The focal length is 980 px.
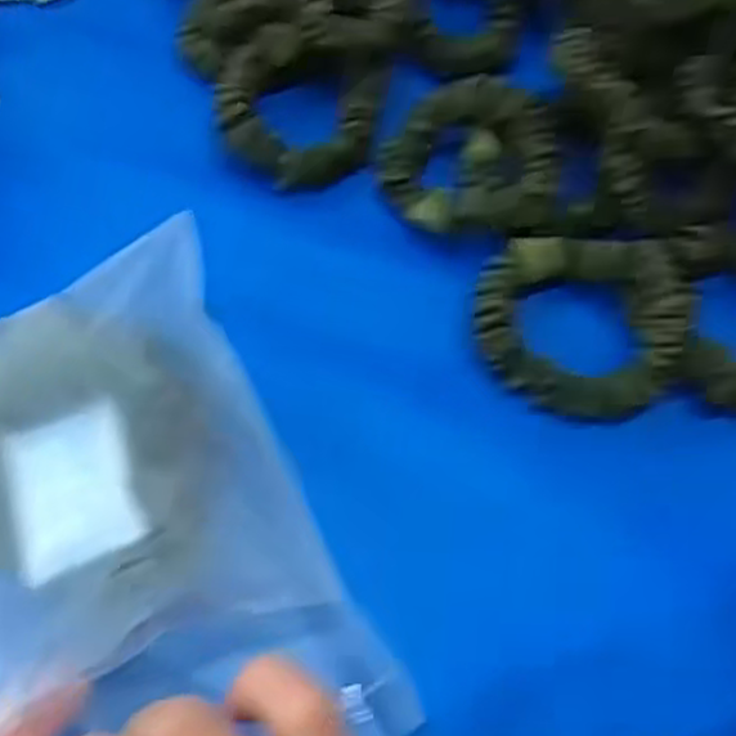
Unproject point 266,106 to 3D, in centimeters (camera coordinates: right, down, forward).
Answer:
(-4.0, -10.5, 38.8)

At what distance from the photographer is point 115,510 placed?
26.5 centimetres

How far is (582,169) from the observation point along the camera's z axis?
1.163 ft

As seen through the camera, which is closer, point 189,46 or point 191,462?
point 191,462

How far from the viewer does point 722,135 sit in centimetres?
33.4

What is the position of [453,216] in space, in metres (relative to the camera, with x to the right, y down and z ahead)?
(0.030, -0.053, 0.343)

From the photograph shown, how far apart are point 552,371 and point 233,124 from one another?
0.146 metres

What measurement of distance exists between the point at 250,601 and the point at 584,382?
0.429 ft

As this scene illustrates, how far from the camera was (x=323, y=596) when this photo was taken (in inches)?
10.82

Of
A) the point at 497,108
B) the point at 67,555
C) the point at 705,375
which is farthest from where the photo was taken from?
the point at 497,108

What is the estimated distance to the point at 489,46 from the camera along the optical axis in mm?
382

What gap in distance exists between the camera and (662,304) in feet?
1.040

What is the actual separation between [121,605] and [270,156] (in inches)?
6.99

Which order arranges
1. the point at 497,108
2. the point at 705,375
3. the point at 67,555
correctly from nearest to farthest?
the point at 67,555
the point at 705,375
the point at 497,108

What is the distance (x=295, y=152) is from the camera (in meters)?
0.355

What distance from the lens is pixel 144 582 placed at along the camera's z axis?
0.253 metres

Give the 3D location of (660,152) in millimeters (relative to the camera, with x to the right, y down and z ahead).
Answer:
(102, -75, 343)

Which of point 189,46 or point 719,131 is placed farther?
point 189,46

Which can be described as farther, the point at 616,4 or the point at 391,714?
the point at 616,4

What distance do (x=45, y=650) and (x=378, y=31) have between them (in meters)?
0.238

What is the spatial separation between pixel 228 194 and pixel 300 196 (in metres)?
0.027

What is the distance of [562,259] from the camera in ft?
1.114
